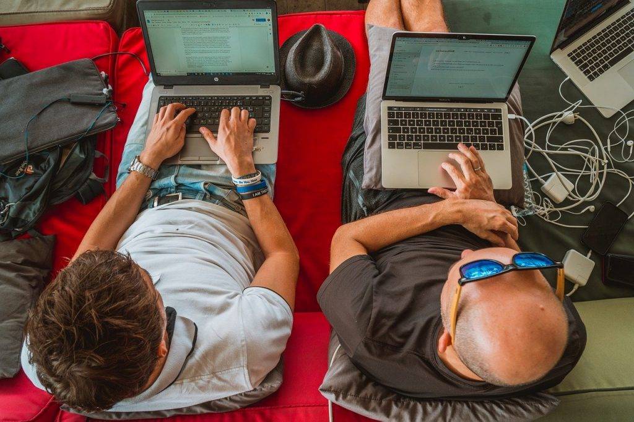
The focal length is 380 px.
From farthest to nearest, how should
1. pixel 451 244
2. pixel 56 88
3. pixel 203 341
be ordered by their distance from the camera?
pixel 56 88
pixel 451 244
pixel 203 341

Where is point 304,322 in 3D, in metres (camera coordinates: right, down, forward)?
(-0.04, 0.38, 1.30)

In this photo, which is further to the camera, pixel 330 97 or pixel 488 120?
pixel 330 97

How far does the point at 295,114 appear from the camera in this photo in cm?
159

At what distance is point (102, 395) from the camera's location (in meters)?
0.77

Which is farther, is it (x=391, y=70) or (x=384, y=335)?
(x=391, y=70)

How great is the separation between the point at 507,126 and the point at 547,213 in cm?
40

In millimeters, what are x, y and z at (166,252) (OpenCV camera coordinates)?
(-458, 126, 1158)

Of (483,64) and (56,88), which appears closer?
(483,64)

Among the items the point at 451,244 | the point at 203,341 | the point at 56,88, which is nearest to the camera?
the point at 203,341

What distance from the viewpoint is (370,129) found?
1361 millimetres

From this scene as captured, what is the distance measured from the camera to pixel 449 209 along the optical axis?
1.21 meters

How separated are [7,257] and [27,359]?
0.51 metres

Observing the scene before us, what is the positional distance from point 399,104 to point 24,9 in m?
1.71

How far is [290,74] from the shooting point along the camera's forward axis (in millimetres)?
1492

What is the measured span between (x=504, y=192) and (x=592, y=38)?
0.80 meters

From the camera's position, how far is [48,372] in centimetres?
78

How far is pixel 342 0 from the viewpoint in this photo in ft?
7.16

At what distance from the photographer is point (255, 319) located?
99cm

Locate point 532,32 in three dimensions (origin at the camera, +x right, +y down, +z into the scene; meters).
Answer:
(0.95, -0.79, 1.67)

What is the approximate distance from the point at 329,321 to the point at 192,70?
1.01 m

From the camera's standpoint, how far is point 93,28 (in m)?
1.68

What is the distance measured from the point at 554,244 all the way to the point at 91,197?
178cm
